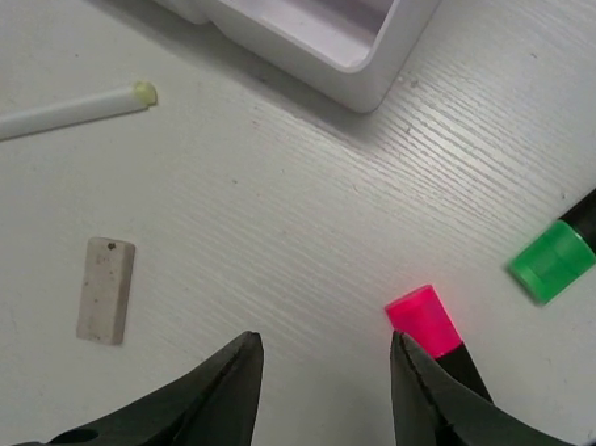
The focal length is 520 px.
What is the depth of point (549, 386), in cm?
25.6
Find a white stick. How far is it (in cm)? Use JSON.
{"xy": [138, 96], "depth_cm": 26.2}
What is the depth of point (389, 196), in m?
0.26
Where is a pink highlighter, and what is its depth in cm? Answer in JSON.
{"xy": [418, 315], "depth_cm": 24.5}
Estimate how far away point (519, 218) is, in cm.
25.1
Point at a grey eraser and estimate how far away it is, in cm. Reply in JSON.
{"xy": [108, 265], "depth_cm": 26.4}
